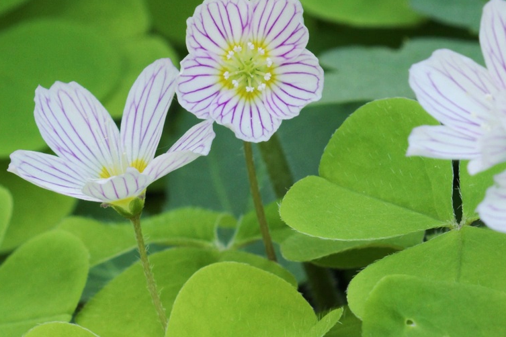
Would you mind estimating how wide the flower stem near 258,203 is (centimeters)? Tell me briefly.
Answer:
About 0.1 cm.
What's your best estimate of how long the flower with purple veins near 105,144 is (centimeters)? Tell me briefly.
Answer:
Approximately 2.1 cm.
